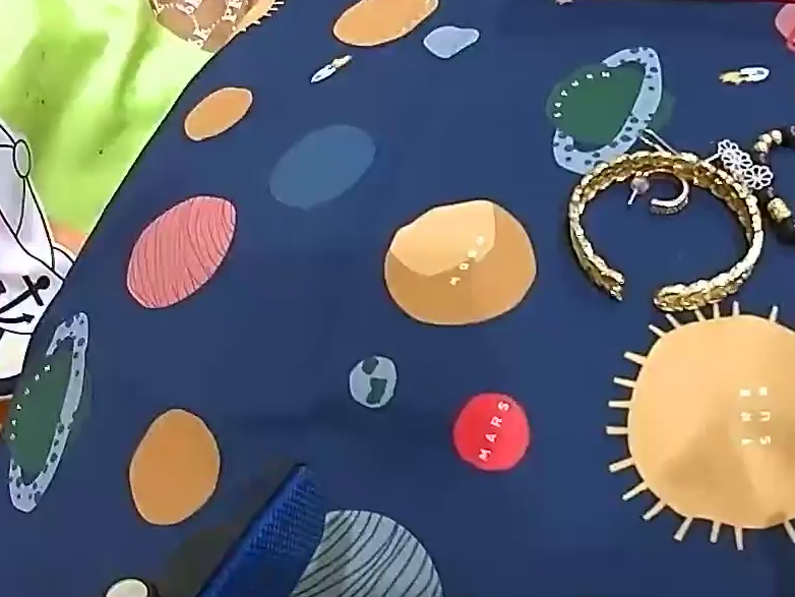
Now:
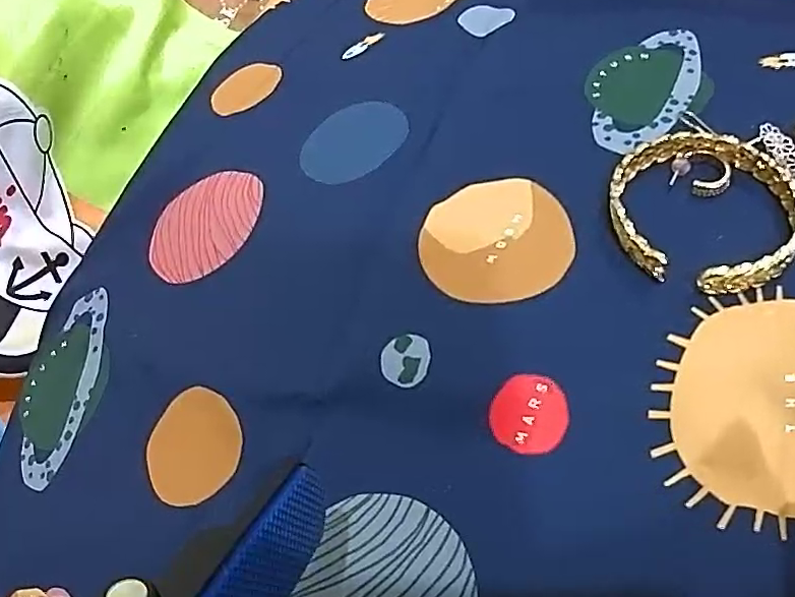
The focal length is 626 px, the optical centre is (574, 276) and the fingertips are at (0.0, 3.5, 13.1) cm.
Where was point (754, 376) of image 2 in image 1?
[711, 391]
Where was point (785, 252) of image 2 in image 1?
[741, 268]
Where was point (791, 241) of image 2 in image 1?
[747, 257]
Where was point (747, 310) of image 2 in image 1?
[704, 327]
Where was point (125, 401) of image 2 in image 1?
[108, 423]
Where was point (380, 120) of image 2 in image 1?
[347, 144]
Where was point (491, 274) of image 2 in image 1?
[454, 295]
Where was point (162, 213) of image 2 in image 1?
[138, 237]
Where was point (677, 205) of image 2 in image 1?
[636, 224]
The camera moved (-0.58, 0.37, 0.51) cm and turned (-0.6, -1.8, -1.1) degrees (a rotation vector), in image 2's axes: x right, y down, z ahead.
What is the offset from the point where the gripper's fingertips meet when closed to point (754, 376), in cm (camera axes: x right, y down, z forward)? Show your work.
In image 1: (711, 391)
Lens distortion: too large to triangulate
Depth ≈ 15.3 cm
Right of the camera ≈ 4.6 cm
Down from the camera ≈ 2.5 cm
From the fingertips = (right, down, depth) − fingertips = (4.6, 2.5, 15.3) − (0.0, 3.5, 13.1) = (4.6, -1.0, 2.2) cm
Between the fingers? no
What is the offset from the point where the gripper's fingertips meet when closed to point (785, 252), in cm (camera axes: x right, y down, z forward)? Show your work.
In image 1: (741, 268)
Lens distortion: too large to triangulate
Depth ≈ 16.7 cm
Right of the camera ≈ 5.8 cm
Down from the camera ≈ -0.7 cm
From the fingertips = (right, down, depth) − fingertips = (5.8, -0.7, 16.7) − (0.0, 3.5, 13.1) = (5.8, -4.2, 3.6) cm
Between the fingers? no
